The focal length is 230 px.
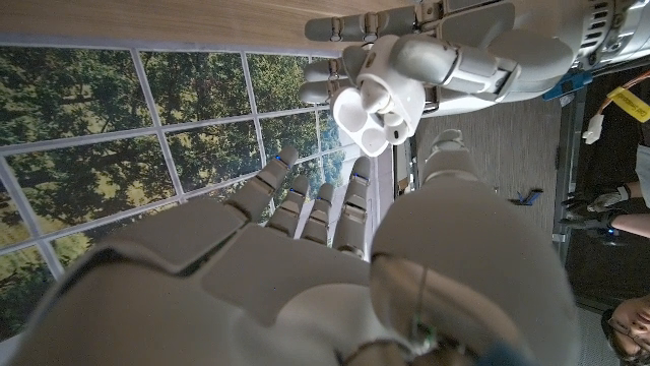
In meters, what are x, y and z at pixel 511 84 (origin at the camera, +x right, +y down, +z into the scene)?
(0.104, -0.056, 0.129)

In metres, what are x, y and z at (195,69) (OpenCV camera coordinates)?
(-0.276, -0.232, 0.467)

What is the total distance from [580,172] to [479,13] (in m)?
1.844

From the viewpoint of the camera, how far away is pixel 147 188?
0.442m

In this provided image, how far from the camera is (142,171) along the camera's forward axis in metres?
0.434

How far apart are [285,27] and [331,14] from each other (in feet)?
0.327

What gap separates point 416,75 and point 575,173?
1.929m

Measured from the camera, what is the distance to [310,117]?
673 millimetres

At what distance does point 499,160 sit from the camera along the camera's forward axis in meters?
1.627

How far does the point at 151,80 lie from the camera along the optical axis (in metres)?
0.426

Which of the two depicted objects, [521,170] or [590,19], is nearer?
[590,19]

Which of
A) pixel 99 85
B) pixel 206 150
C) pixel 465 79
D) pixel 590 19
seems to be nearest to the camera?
pixel 465 79

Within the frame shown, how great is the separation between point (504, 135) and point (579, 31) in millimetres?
1771

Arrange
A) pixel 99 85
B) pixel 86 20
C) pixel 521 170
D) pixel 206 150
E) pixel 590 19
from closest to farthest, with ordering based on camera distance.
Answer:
pixel 590 19 → pixel 86 20 → pixel 99 85 → pixel 206 150 → pixel 521 170

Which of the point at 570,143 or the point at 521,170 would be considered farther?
the point at 521,170

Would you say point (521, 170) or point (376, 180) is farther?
point (521, 170)

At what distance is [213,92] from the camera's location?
0.493m

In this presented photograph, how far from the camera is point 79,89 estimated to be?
0.370 m

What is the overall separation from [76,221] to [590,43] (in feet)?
2.203

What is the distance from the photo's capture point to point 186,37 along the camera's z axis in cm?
42.5

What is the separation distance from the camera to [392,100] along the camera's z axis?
123 mm

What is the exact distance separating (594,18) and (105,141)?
62.4 cm

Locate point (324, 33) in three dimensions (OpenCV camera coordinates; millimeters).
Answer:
(-4, -131, 202)
